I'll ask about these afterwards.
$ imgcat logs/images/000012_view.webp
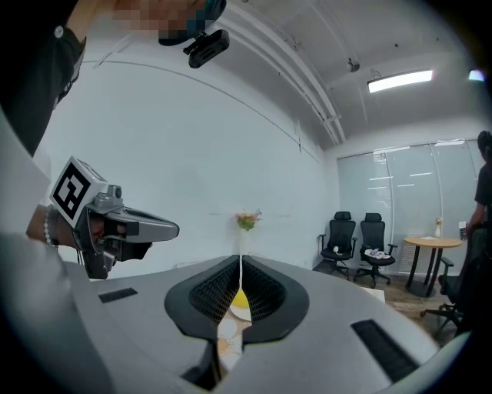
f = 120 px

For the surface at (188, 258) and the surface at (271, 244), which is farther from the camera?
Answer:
The surface at (271, 244).
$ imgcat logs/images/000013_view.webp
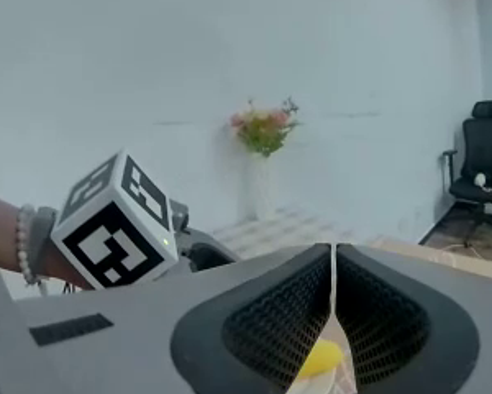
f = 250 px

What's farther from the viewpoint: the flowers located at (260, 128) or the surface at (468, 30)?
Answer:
The surface at (468, 30).
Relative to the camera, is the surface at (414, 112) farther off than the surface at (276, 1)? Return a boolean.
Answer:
True
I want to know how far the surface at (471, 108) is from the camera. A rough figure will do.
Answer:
Approximately 147 cm.
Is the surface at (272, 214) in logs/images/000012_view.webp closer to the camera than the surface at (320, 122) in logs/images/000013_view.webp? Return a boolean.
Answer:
False
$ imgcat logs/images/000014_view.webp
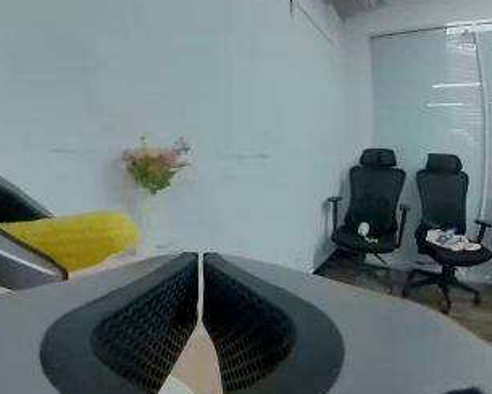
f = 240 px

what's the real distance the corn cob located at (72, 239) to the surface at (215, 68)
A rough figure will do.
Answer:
Approximately 88 cm.
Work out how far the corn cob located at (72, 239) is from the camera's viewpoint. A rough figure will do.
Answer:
Approximately 16 cm.
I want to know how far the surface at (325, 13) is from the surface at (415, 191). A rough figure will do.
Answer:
Approximately 176 cm.
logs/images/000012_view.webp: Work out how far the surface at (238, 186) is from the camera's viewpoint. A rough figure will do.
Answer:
Approximately 90 cm.
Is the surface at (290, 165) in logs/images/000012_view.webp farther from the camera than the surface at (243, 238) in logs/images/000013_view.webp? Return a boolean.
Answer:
True
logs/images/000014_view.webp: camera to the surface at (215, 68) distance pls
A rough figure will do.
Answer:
Approximately 85 cm.
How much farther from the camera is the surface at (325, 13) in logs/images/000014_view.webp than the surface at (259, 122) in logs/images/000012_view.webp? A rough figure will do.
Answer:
63 cm.
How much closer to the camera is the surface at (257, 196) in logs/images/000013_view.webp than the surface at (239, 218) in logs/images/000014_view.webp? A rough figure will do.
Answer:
36 cm.
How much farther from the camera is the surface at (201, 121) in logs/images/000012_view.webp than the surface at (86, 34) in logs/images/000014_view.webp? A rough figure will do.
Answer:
28 cm.
